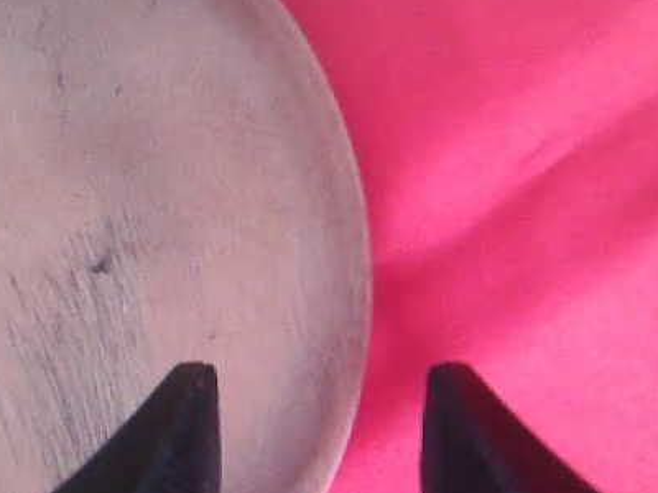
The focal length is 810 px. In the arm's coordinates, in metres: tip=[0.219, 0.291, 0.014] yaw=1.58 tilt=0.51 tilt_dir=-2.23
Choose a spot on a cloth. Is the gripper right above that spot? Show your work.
Cloth: at (578, 38)
Going straight down, the gripper lands at: (374, 386)
Error right in the image ≈ 0.032 m
Error up in the image ≈ 0.059 m
Image right, in the arm's axes = (cos(yaw), sin(yaw)) = (cos(1.58), sin(1.58)) = (-0.009, 1.000)
Image up, in the arm's axes = (-sin(yaw), cos(yaw)) = (-1.000, -0.009)
Move = error right × image right + error up × image up = 0.032 × (-0.009, 1.000) + 0.059 × (-1.000, -0.009) = (-0.059, 0.031) m
Target = tip + move = (0.219, 0.291) + (-0.059, 0.031) = (0.160, 0.322) m
Distance to move = √((-0.059)² + 0.031²) = 0.067 m
Lined up (within 0.02 m)? 0.067 ≥ 0.02, so no
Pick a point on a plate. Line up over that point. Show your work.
Plate: at (78, 179)
Going straight down, the gripper lands at: (374, 386)
Error right in the image ≈ -0.064 m
Error up in the image ≈ 0.034 m
Image right, in the arm's axes = (cos(yaw), sin(yaw)) = (cos(1.58), sin(1.58)) = (-0.009, 1.000)
Image up, in the arm's axes = (-sin(yaw), cos(yaw)) = (-1.000, -0.009)
Move = error right × image right + error up × image up = -0.064 × (-0.009, 1.000) + 0.034 × (-1.000, -0.009) = (-0.033, -0.064) m
Target = tip + move = (0.219, 0.291) + (-0.033, -0.064) = (0.186, 0.227) m
Distance to move = √((-0.033)² + (-0.064)²) = 0.072 m
Lined up before moving (within 0.02 m)? 0.072 ≥ 0.02, so no
